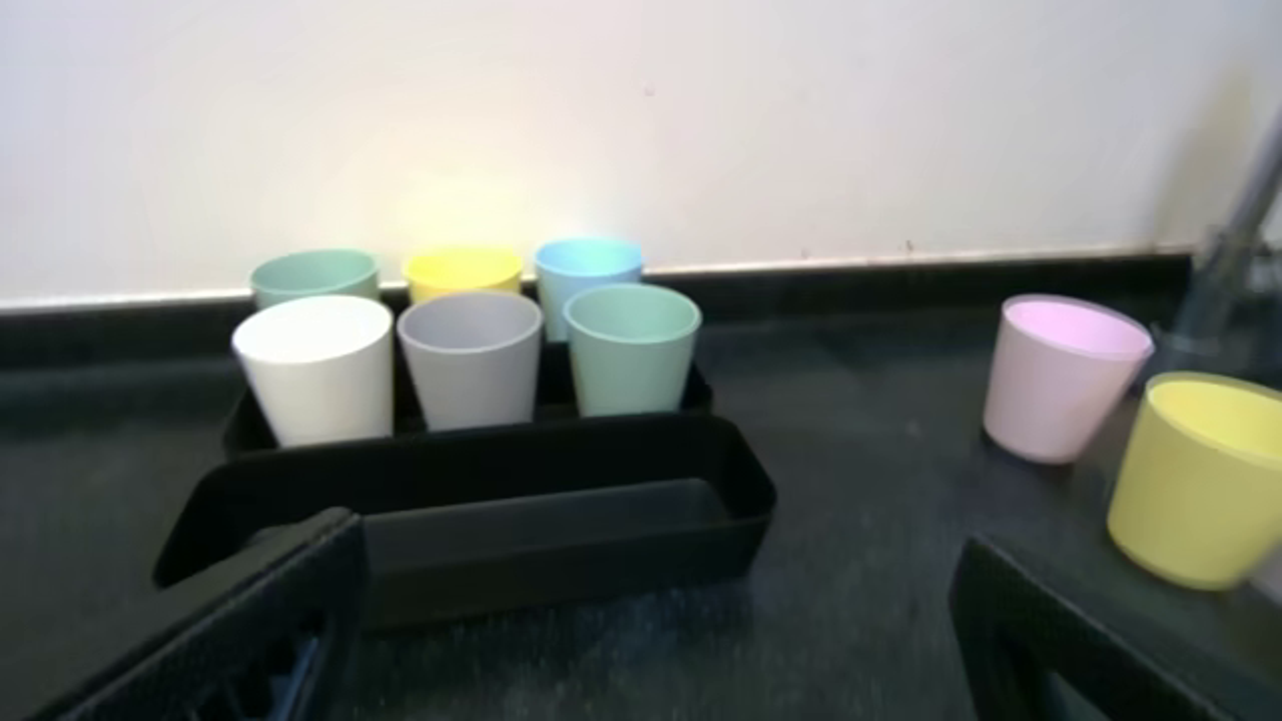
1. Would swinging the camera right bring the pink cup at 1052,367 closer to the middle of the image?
yes
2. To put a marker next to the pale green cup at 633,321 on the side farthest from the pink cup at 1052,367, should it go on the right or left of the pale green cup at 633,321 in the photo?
left
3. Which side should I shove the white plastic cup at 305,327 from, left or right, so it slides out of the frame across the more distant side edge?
left
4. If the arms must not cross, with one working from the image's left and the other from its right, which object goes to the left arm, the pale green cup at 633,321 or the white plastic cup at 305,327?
the white plastic cup
